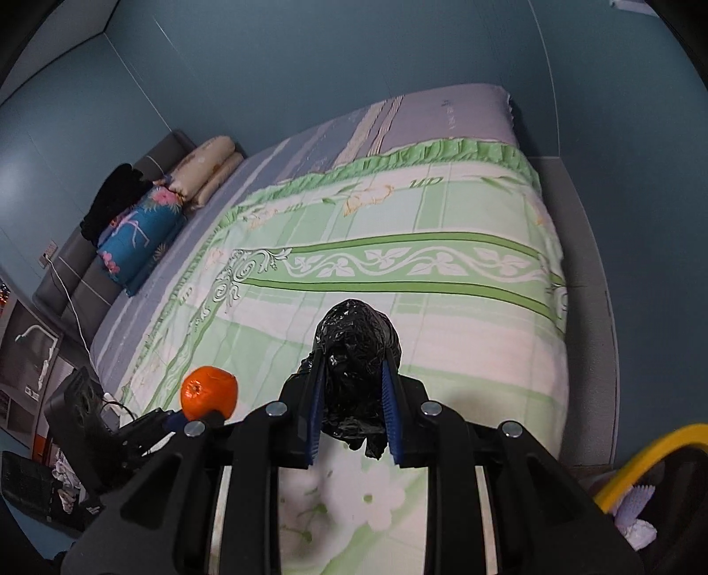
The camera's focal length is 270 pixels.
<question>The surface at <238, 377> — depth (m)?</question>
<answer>I'd estimate 0.41 meters.</answer>
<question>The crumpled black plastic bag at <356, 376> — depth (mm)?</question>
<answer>107 millimeters from the camera.</answer>
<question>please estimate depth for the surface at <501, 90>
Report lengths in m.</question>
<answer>Around 0.86 meters.</answer>
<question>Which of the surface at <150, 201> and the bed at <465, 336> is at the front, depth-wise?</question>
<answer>I'd say the bed at <465, 336>.</answer>
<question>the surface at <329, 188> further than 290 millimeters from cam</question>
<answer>Yes.</answer>
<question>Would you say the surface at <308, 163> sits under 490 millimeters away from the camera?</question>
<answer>No.</answer>
